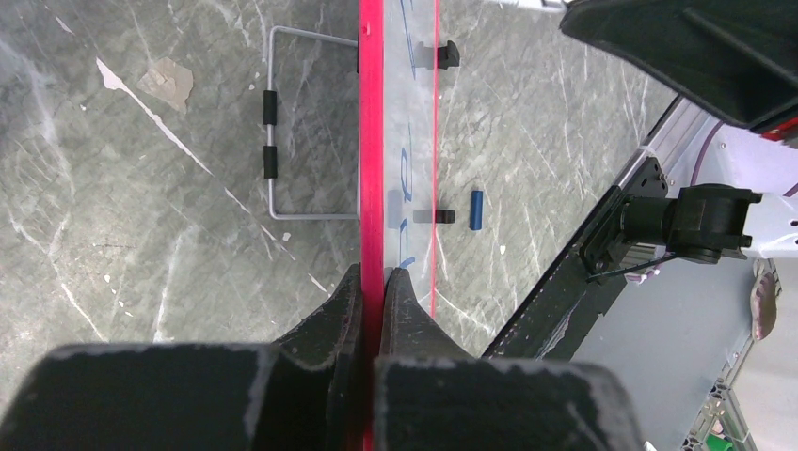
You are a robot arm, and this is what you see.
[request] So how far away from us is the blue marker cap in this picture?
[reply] approximately 0.429m
